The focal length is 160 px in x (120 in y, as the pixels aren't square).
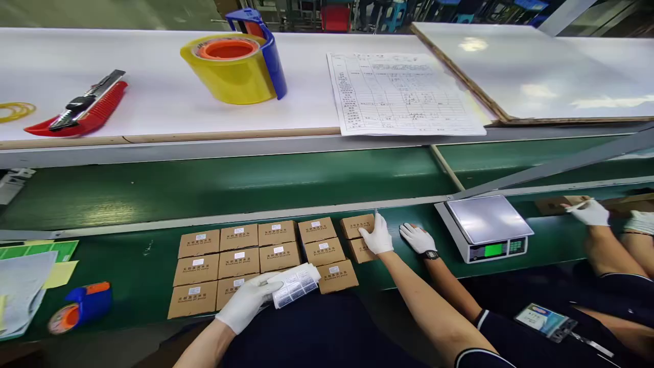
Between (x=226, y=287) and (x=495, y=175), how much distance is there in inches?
52.46

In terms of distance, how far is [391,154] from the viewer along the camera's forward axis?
95.4 cm

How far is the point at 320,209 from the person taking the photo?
603 mm

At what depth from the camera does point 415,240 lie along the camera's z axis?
658mm

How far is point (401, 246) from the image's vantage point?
0.69m

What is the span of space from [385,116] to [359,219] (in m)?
0.48

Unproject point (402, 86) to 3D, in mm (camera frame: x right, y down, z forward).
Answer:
(122, -226, 270)

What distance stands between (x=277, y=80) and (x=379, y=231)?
0.56 metres

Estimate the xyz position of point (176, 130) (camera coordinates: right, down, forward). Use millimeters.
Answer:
(-221, -109, 231)

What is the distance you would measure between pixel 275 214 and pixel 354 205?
29.7cm

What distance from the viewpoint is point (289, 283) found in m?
0.39

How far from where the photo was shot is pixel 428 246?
0.65 meters

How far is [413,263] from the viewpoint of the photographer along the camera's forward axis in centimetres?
64.8

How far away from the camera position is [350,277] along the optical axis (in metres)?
0.52

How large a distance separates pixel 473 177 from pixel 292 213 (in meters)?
0.96

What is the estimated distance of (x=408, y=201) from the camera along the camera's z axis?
2.304ft

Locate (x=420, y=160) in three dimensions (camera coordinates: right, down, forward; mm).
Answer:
(526, -212, 938)
